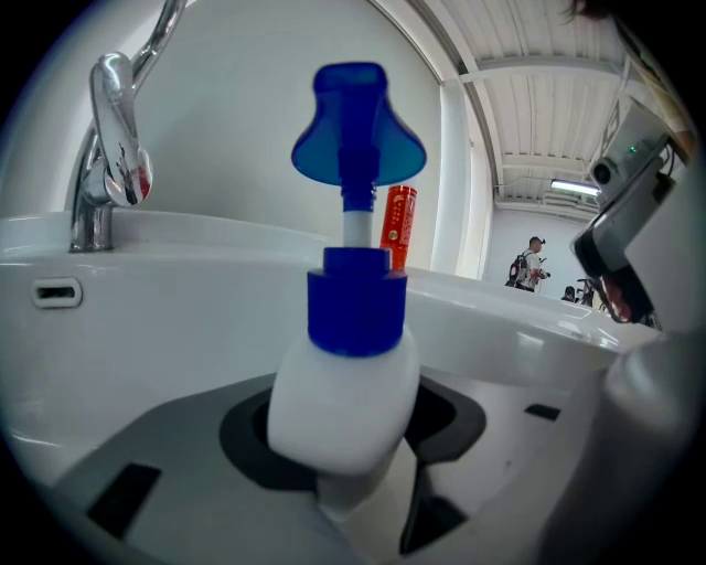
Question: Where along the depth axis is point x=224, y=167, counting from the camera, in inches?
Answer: approximately 9.7 inches

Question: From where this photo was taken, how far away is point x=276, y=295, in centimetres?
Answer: approximately 14.1 centimetres

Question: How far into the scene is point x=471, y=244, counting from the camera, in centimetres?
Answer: approximately 173.9 centimetres

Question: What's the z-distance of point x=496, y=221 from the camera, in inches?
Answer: approximately 109.0 inches

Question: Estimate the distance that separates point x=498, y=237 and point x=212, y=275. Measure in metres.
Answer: approximately 4.262 metres

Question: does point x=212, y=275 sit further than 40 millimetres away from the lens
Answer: yes

